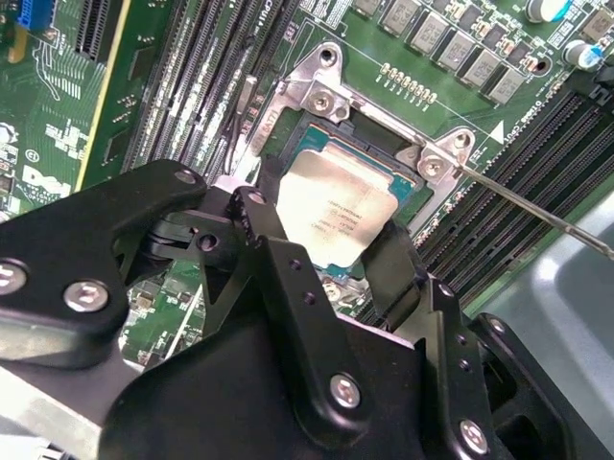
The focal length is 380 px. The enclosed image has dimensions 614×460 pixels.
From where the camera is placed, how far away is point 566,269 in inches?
6.14

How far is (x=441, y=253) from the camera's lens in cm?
16.4

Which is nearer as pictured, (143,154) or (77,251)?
(77,251)

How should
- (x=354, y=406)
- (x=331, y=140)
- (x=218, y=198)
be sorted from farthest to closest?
(x=331, y=140), (x=218, y=198), (x=354, y=406)

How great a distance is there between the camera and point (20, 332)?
0.05 metres

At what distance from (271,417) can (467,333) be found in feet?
0.20

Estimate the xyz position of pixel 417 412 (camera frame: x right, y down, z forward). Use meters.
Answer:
(0.022, 0.037, 0.074)

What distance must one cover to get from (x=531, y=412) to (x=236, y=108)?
0.13m

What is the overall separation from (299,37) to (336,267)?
90 millimetres

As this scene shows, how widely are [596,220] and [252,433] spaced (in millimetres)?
160

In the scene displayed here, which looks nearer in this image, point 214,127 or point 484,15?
point 484,15

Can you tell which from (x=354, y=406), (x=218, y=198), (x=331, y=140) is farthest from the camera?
(x=331, y=140)

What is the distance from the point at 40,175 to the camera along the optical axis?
0.15 meters

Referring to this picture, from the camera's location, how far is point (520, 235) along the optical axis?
0.16 meters

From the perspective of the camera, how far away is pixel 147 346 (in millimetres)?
209

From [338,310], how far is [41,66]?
155 millimetres

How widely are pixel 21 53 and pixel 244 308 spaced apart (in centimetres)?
11.4

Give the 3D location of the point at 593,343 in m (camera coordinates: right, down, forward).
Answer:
(0.102, 0.041, 0.133)

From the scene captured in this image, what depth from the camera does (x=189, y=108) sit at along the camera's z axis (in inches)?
5.35

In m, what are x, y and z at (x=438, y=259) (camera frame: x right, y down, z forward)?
(0.058, 0.014, 0.166)

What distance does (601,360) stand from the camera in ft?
0.42

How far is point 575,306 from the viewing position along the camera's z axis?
0.476 ft

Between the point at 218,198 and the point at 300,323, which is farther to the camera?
the point at 218,198
